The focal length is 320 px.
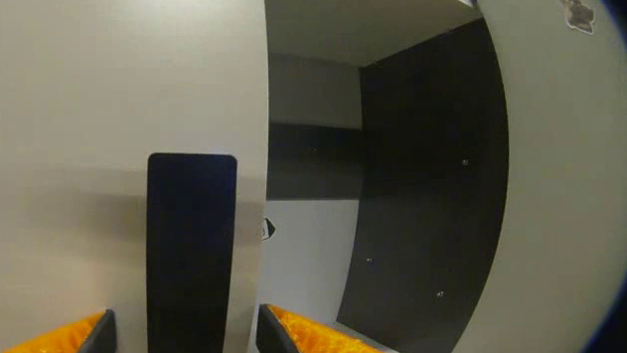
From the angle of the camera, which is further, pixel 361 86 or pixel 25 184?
pixel 361 86

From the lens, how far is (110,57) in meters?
0.10

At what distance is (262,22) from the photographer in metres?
0.12

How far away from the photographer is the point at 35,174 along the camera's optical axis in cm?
8.7

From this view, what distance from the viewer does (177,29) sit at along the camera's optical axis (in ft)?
0.36

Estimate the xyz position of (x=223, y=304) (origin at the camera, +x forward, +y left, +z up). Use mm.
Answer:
(99, 28, -50)

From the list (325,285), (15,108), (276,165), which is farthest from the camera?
(325,285)

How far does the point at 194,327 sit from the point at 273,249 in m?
0.33

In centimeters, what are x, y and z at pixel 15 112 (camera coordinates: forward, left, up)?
(8.1, 11.3, 3.1)

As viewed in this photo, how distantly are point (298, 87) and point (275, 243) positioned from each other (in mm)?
240

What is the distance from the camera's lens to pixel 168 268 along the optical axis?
89mm

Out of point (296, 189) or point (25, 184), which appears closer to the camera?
point (25, 184)

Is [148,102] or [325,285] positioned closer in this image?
[148,102]

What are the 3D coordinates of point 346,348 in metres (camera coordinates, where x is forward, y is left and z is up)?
(0.106, -0.019, -0.072)

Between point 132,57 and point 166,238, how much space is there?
0.267 feet

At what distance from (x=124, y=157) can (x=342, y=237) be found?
393 millimetres

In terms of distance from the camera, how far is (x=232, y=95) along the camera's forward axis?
0.392 feet

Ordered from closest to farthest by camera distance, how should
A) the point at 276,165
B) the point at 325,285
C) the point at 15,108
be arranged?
1. the point at 15,108
2. the point at 276,165
3. the point at 325,285

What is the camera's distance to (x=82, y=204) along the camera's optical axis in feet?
0.32

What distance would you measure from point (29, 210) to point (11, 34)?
0.09 metres

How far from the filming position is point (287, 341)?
4.49 inches

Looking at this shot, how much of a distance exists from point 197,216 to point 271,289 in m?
0.38

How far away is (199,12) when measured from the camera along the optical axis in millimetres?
112
